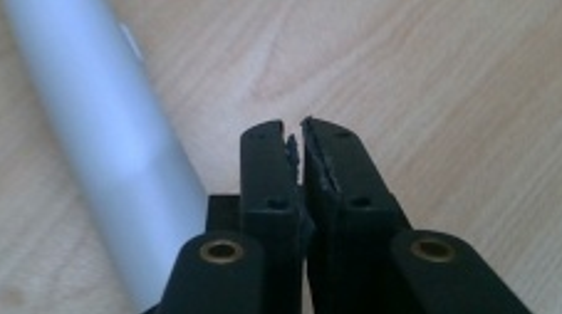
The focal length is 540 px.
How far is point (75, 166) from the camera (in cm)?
12.3
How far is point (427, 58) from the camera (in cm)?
15.5
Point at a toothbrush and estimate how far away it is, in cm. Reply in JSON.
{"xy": [129, 164], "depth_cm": 11.7}
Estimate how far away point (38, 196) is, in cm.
12.9
